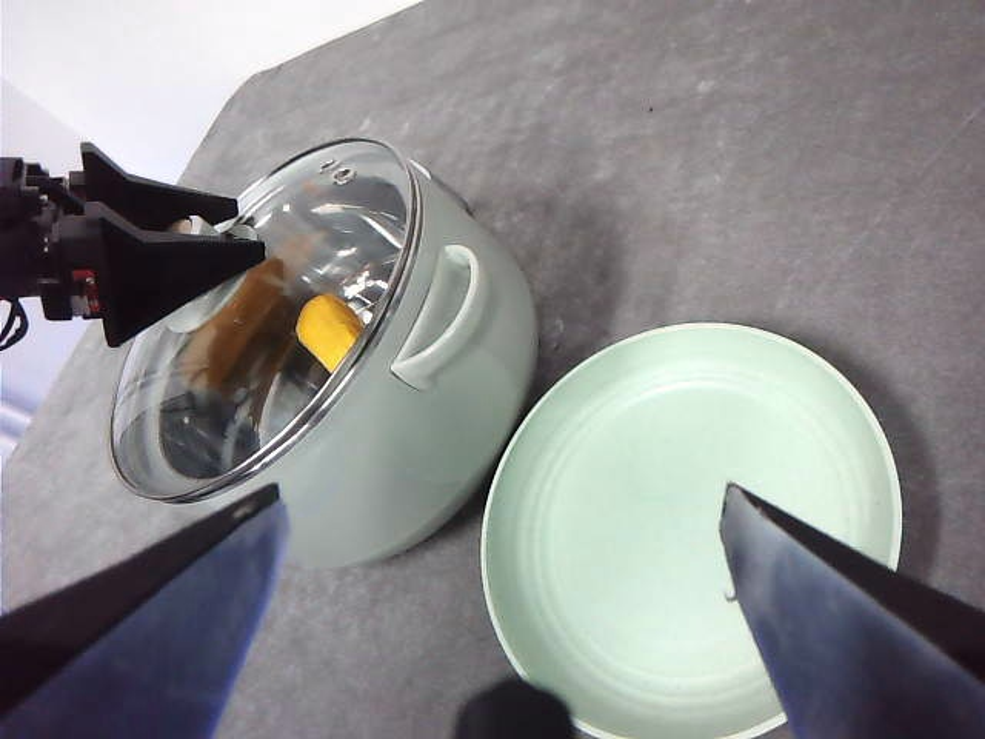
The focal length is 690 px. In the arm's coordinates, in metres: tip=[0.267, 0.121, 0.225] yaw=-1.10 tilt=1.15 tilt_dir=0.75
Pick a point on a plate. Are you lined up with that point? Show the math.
Plate: pixel (644, 615)
Spot straight below the gripper: (775, 734)
Offset right in the image ≈ 0.032 m (measured parallel to the ground, though from here the point appears left of the landing spot)
Offset up in the image ≈ -0.036 m (measured parallel to the ground, though from here the point appears above the landing spot)
Image right, in the arm's axes = (cos(yaw), sin(yaw)) = (cos(-1.10), sin(-1.10)) = (0.454, -0.891)
Image up, in the arm's axes = (-sin(yaw), cos(yaw)) = (0.891, 0.454)
Move = offset right × image right + offset up × image up = 0.032 × (0.454, -0.891) + (-0.036) × (0.891, 0.454) = (-0.018, -0.045) m
Goal = tip + move = (0.267, 0.121) + (-0.018, -0.045) = (0.249, 0.076) m
Length of the move = √((-0.018)² + (-0.045)²) = 0.048 m
Lined up (within 0.02 m)? 0.048 ≥ 0.02, so no
